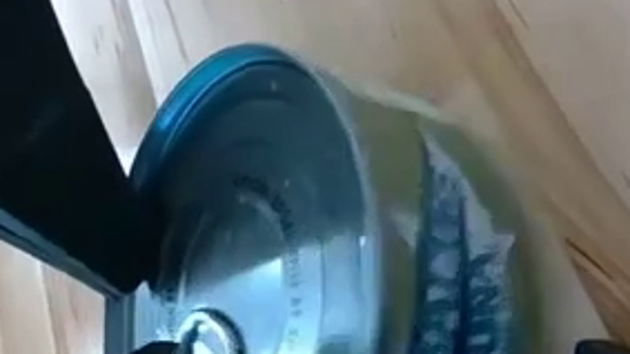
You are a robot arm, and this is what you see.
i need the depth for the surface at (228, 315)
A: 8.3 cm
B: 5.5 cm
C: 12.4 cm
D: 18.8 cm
C
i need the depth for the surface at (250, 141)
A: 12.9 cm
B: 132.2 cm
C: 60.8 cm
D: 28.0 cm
A
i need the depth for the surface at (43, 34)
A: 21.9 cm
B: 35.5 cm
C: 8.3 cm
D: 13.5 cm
D
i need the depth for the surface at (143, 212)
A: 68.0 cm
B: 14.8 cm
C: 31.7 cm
B
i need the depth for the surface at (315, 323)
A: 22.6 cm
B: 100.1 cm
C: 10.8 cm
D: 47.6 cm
C
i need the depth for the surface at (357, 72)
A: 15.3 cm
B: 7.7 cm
A
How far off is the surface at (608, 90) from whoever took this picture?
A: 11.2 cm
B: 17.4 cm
A
